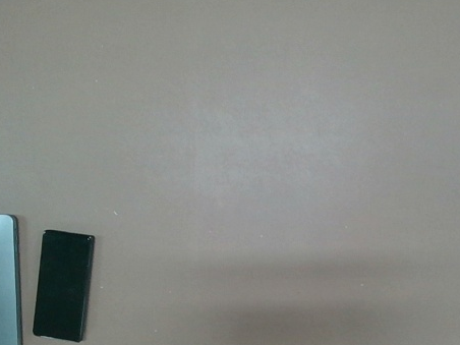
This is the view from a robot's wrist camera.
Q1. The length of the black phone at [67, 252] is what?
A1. Probably 15.5 cm.

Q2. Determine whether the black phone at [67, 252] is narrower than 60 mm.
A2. no

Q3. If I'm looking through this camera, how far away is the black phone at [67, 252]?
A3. Close to 56.0 cm.

